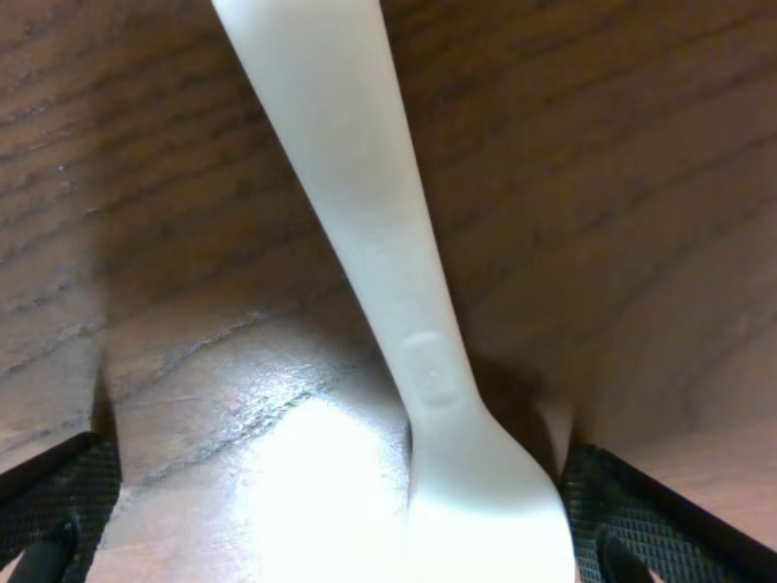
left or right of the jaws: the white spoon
Right
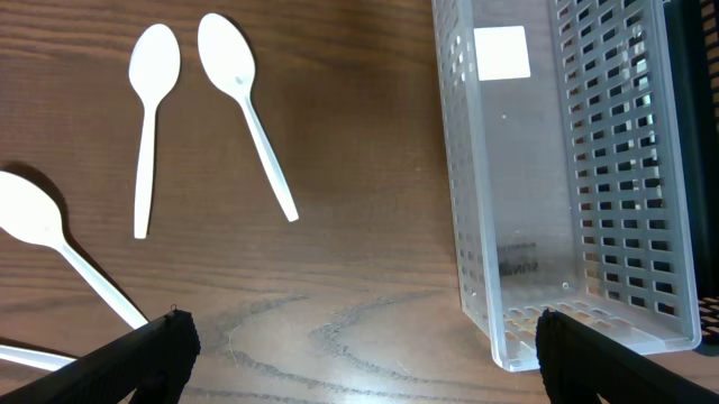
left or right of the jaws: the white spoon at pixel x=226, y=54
Left
